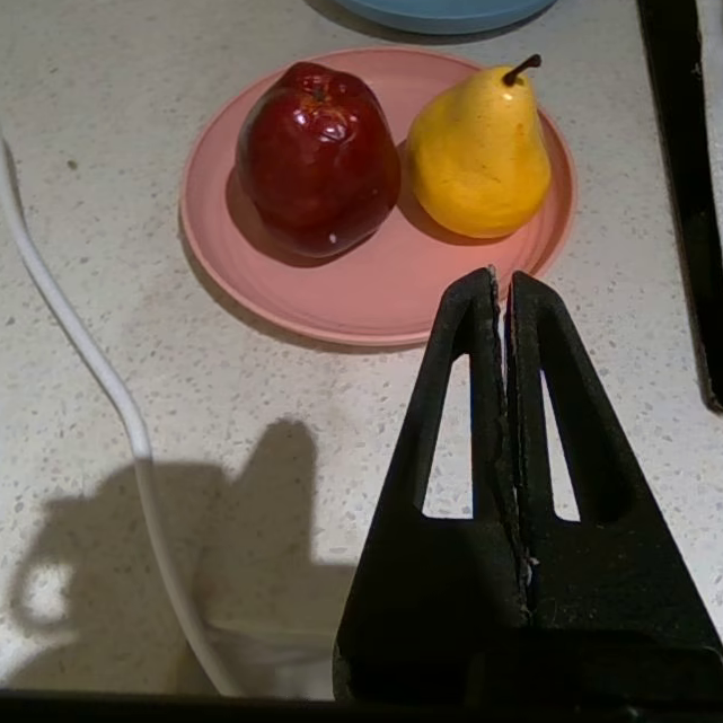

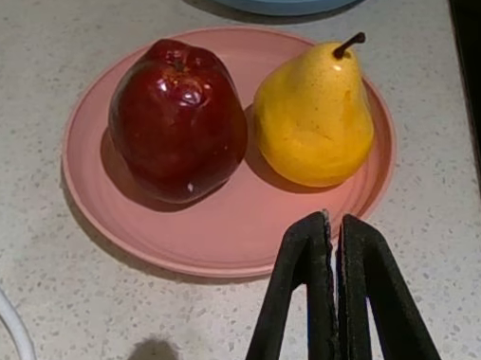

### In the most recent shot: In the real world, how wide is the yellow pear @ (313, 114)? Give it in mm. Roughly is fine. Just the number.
65

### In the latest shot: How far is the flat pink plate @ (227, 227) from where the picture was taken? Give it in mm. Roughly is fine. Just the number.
362

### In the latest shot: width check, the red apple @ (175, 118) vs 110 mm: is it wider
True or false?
false

